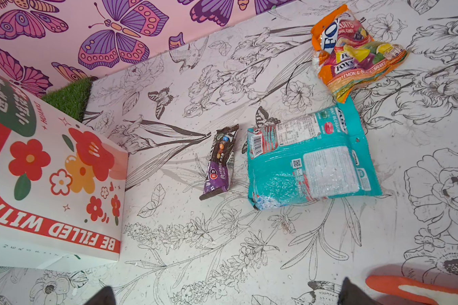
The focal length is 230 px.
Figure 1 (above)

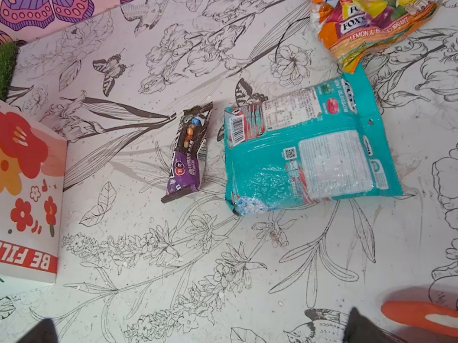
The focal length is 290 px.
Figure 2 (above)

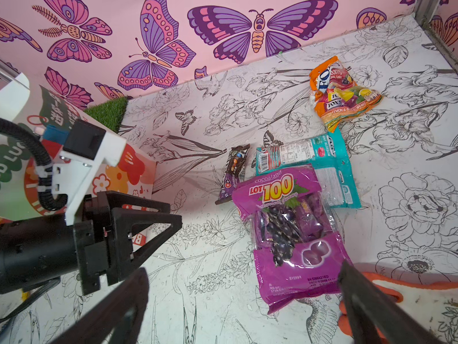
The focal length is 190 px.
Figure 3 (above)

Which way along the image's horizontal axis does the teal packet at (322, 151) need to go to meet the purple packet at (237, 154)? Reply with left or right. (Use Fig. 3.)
Left
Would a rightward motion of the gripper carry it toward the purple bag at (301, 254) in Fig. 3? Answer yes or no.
Yes
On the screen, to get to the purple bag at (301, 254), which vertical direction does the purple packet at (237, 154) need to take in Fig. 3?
Down
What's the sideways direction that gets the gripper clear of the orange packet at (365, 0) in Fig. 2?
Left
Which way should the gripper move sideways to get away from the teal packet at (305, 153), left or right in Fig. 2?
Left
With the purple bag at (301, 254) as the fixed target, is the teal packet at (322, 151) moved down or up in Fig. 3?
Down
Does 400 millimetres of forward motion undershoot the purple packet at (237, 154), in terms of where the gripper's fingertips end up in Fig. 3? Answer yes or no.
No
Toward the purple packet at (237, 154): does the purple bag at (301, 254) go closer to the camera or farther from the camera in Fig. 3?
Farther
